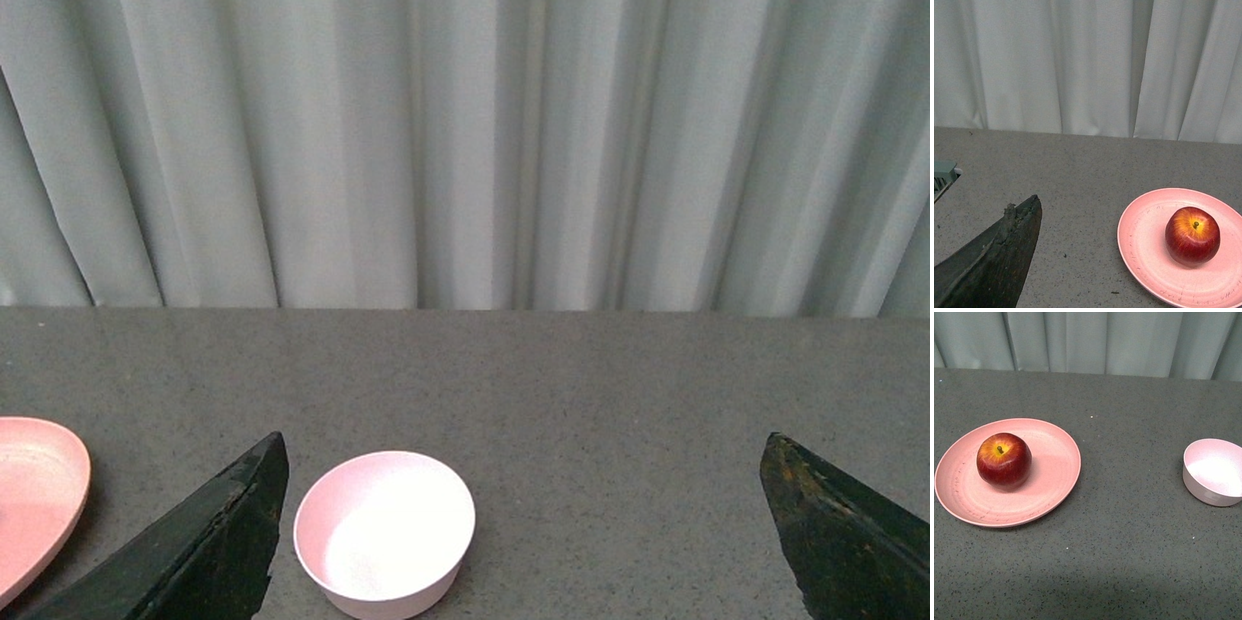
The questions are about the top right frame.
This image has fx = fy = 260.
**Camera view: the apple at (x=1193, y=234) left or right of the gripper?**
Right.

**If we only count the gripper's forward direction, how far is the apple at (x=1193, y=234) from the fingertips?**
17.1 centimeters.

